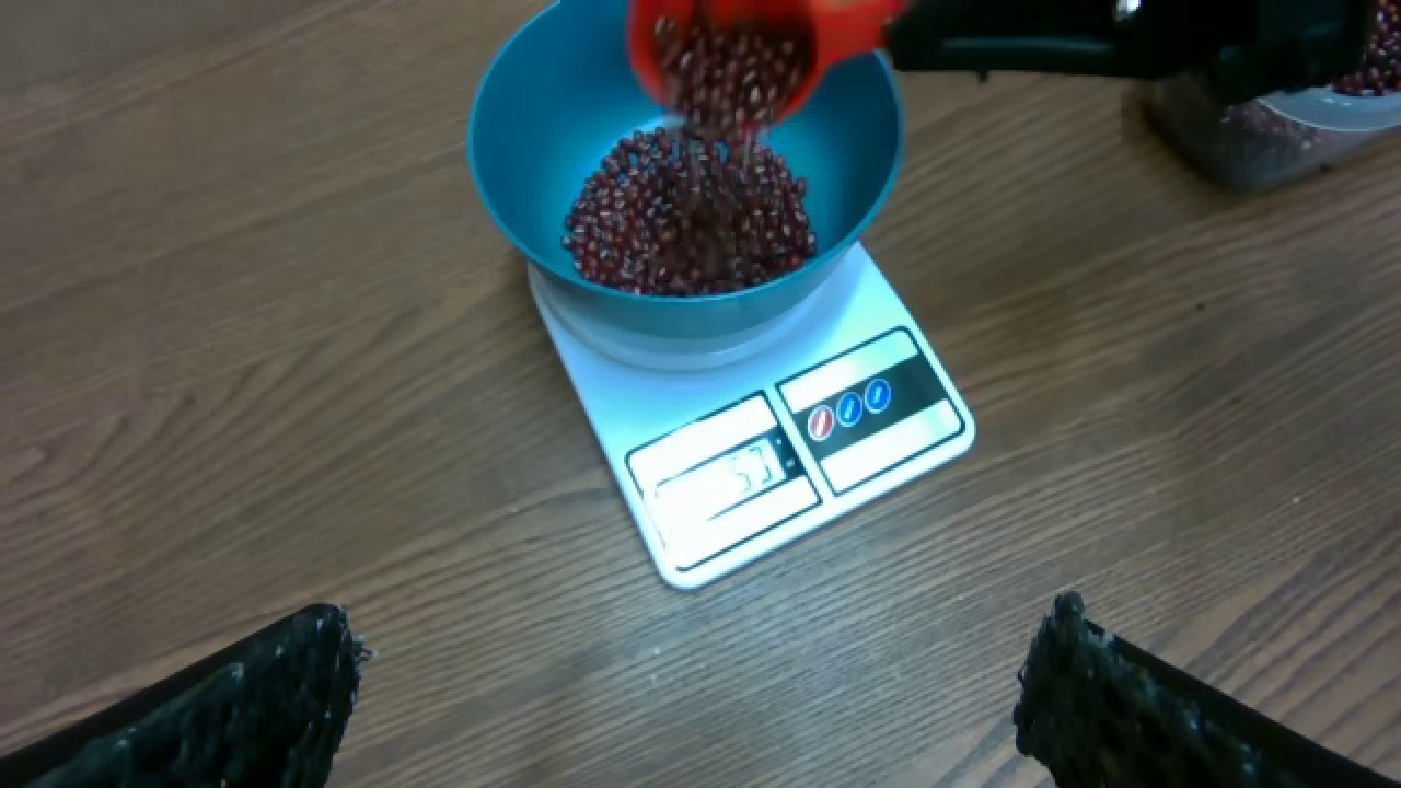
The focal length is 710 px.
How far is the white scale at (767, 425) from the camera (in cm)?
32.4
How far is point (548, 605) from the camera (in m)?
0.300
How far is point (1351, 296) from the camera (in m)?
0.349
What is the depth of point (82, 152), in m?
0.408
